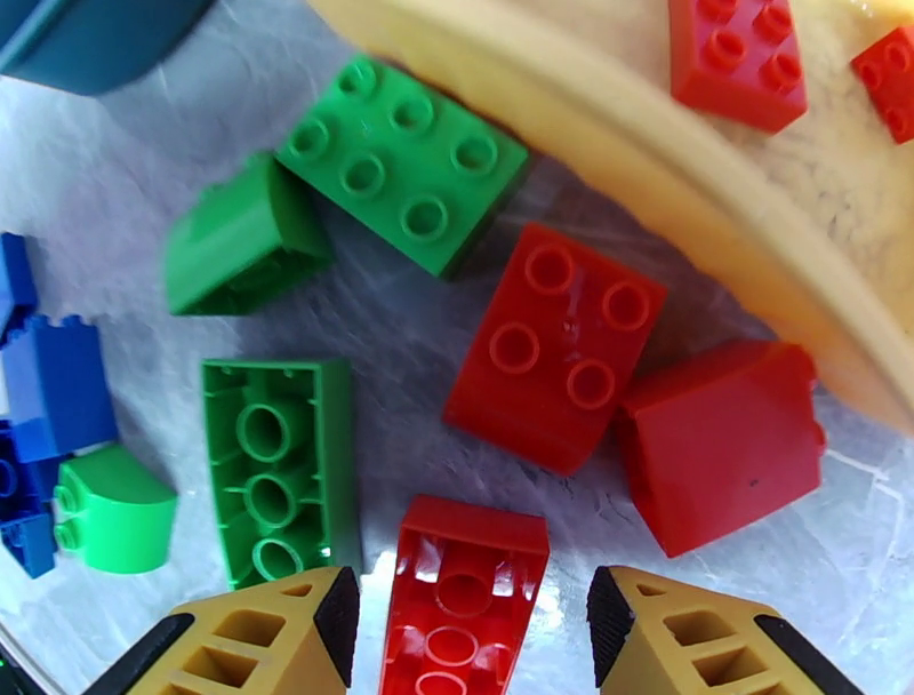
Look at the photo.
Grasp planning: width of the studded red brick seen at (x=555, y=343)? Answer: 1.2in
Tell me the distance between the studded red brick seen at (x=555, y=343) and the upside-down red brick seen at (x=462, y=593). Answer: 2.2in
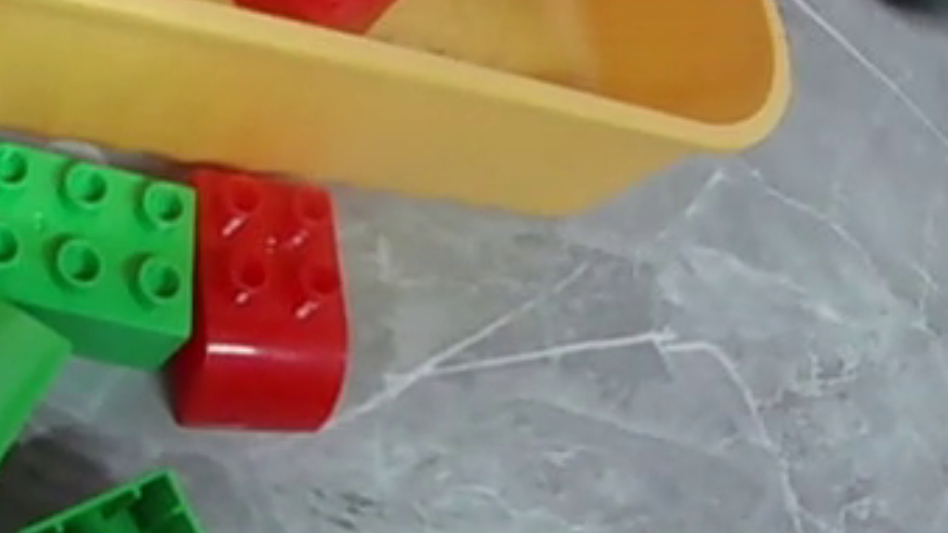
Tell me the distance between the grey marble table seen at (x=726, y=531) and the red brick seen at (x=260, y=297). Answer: 5.8in
